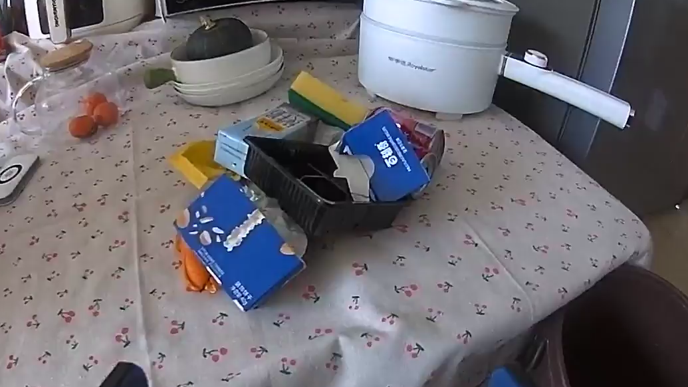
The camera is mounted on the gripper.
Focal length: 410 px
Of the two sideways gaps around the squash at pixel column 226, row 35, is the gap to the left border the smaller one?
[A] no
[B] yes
B
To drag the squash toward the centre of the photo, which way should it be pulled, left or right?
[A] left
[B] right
B
